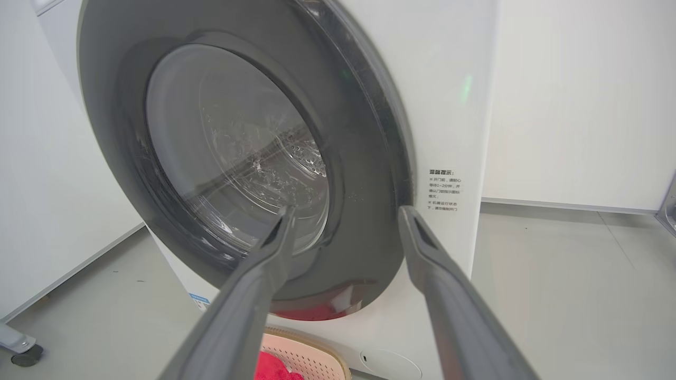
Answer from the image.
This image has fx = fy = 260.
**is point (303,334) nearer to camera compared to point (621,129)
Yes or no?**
Yes

